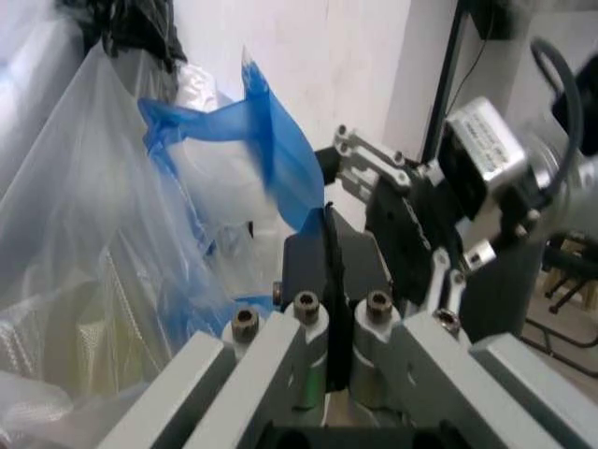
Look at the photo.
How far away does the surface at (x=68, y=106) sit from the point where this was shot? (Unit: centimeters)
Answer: Approx. 20.9 centimeters
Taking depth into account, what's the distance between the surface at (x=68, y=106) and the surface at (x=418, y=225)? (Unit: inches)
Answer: Approx. 9.9 inches
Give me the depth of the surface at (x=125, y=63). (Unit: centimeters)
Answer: Approx. 22.9 centimeters
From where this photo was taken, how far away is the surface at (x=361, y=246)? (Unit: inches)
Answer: Approx. 4.4 inches
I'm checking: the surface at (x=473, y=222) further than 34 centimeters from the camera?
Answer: No
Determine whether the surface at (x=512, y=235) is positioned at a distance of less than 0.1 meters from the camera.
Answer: No
